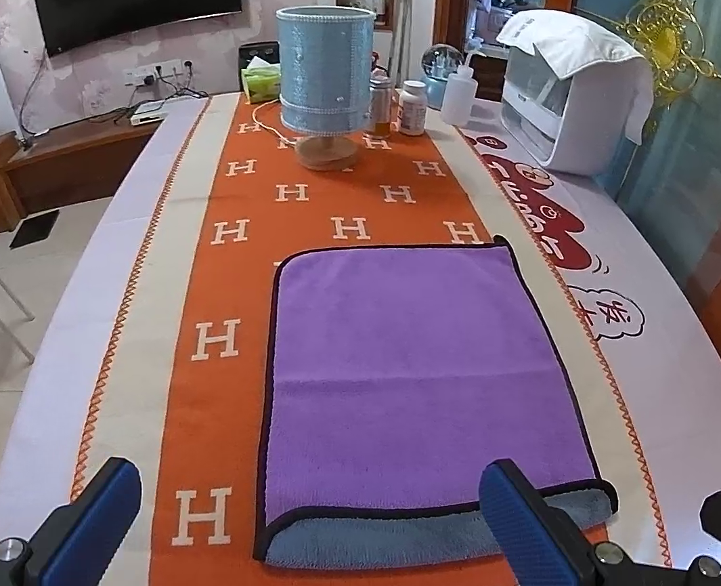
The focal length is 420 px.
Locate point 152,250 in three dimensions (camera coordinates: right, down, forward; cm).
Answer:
(-25.8, -6.0, 47.7)

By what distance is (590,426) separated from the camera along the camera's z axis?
34.6cm

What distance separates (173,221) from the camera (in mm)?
520

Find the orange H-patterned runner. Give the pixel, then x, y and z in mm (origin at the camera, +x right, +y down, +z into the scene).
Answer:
(234,415), at (-106, 103, 330)

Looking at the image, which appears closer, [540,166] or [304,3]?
[540,166]

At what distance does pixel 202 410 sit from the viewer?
330 mm

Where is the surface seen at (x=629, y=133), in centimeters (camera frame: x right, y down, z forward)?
(51.5, -31.4, 62.9)

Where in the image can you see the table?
[666, 374]

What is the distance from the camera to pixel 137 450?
29.5cm

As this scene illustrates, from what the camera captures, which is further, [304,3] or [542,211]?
[304,3]

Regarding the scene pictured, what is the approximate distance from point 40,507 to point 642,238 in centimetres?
89.8

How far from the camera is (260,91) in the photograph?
84.2cm

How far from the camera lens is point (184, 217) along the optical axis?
20.83 inches

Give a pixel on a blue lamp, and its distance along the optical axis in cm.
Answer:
[324, 84], 51.8 cm

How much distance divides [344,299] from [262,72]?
67.0 cm

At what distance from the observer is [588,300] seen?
475 mm

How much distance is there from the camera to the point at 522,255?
51.7cm

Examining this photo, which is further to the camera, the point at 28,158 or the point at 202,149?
the point at 28,158

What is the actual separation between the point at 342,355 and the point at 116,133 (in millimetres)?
1974

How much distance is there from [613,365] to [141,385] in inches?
19.43

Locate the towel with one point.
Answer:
(416, 374)
